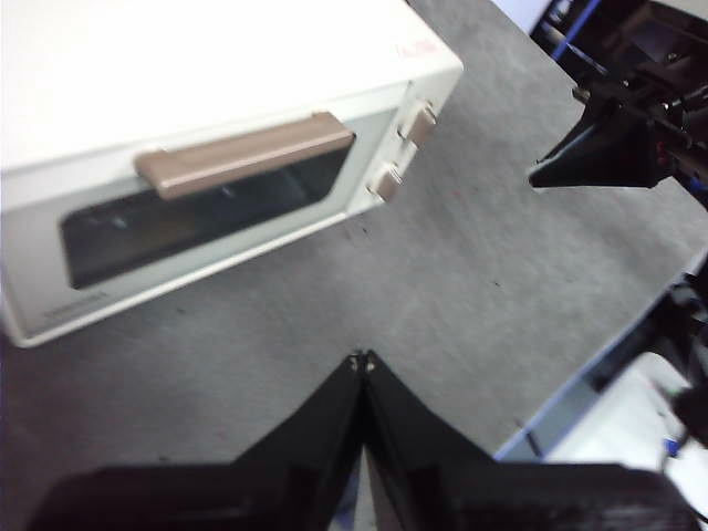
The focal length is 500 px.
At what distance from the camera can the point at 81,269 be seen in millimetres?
309

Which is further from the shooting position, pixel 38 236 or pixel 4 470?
pixel 4 470

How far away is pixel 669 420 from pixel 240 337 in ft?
1.542

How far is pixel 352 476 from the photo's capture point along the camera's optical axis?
0.102m

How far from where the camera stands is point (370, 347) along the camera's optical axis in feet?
1.542

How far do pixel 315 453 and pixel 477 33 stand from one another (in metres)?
0.953

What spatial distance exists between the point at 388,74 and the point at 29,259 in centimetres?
25.4

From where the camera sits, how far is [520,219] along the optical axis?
0.659 meters

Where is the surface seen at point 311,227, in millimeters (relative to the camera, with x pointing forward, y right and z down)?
(485, -49, -38)

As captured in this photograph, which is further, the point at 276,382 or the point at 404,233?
the point at 404,233

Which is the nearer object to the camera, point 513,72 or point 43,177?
point 43,177

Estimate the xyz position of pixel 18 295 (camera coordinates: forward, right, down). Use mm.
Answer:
(294, -201, 17)

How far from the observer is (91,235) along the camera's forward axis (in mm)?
288

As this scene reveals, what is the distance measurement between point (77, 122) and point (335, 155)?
191 millimetres

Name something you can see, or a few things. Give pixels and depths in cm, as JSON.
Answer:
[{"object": "oven", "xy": [210, 144], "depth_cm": 28.0}]

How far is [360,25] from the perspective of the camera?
0.378 m

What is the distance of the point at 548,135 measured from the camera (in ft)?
2.628

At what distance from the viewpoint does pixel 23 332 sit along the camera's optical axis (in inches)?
12.97
